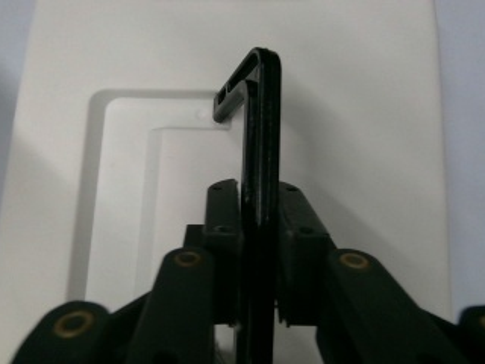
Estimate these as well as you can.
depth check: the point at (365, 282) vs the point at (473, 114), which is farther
The point at (473, 114)

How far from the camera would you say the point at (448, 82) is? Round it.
16 cm

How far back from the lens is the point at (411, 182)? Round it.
14 cm

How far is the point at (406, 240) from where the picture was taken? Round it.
14 cm

